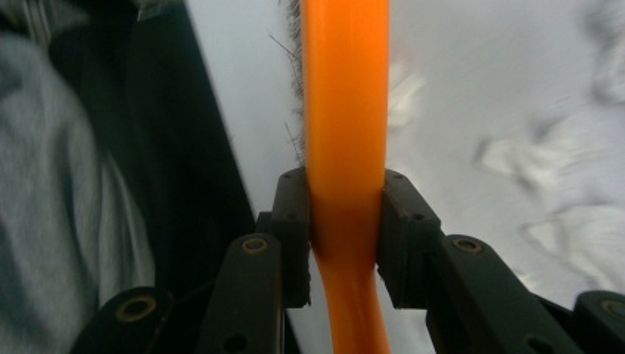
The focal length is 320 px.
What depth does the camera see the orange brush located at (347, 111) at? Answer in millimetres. Approximately 85 millimetres
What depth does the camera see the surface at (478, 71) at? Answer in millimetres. Approximately 163 millimetres
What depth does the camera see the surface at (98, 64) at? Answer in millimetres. Approximately 272 millimetres
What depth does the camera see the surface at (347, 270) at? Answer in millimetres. Approximately 94 millimetres
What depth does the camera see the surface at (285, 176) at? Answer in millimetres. Approximately 111 millimetres
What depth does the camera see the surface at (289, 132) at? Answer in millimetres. Approximately 190 millimetres
